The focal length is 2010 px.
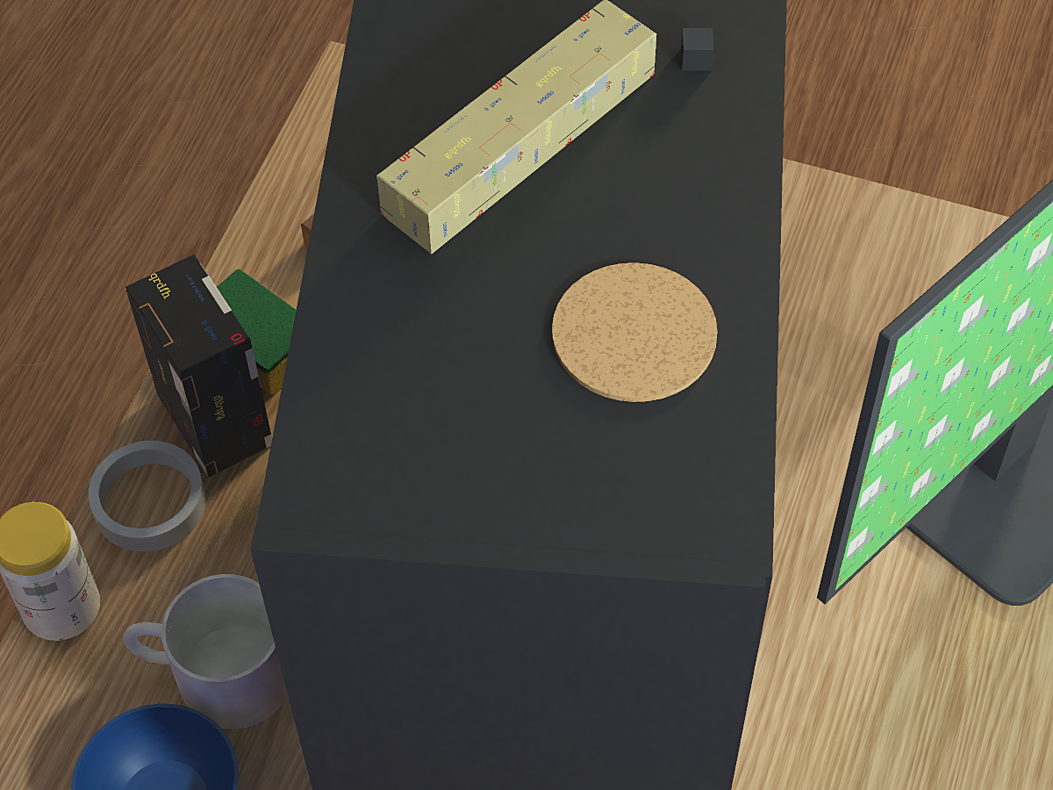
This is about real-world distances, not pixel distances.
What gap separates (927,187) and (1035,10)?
41.0cm

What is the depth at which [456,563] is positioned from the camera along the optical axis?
1.057m

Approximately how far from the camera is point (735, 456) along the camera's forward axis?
3.583 ft

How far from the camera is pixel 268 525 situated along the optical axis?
3.515 feet

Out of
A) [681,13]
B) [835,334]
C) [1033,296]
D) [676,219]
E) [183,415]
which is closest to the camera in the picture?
[676,219]

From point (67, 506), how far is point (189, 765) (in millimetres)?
1191

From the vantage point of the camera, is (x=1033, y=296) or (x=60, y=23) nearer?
(x=1033, y=296)

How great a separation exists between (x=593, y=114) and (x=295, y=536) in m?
0.329

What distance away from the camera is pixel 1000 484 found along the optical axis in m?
1.670

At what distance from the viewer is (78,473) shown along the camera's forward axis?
270.4 centimetres

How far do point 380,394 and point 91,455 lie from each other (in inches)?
66.29

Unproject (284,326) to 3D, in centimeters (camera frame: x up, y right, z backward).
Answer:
(5.9, -20.8, -172.8)

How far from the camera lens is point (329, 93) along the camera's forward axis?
1.927 m

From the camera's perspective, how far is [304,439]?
1.101 m

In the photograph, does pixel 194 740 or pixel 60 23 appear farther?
pixel 60 23

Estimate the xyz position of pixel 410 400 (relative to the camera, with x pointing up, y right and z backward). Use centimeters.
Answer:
(-0.3, -6.4, -111.4)

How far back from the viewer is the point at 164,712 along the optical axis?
5.028ft
